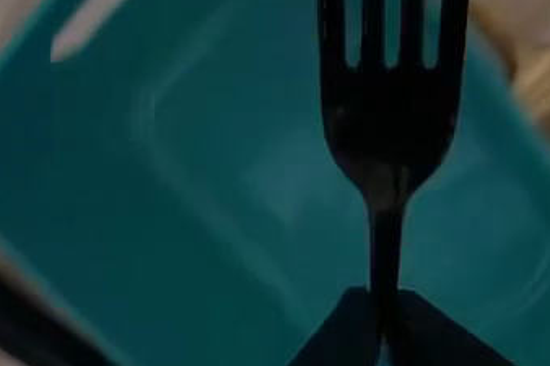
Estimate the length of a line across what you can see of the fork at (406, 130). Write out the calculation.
Real size ≈ 2.4 cm
Endpoints: (324, 130), (454, 130)
Apparent size = 454 - 324 = 130 px
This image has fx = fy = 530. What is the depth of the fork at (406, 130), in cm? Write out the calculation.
Depth = focal length × real size / apparent size = 530 × 2.4 / 130 = 9.8 cm
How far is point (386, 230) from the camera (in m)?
0.100
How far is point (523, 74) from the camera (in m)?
0.198
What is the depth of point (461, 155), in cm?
21.0
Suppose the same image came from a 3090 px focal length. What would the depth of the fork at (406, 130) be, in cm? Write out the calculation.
Depth = focal length × real size / apparent size = 3090 × 2.4 / 130 = 57.0 cm
